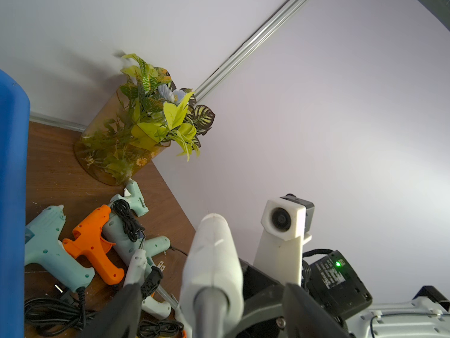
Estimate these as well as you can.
**Question:** Camera-to-pale blue-green glue gun at (45,252) range? Tell me briefly.
**Answer:** 27.1 cm or so.

**Question:** how far left-right is the pale blue-green glue gun at (45,252) relative to the hand
Tell me briefly.
**Answer:** 22.0 cm to the left, roughly.

**Question:** How much left-right adjustment before the fingers are lined up with the orange glue gun at (89,244)? Tell me briefly.
**Answer:** About 19.3 cm to the left, I think.

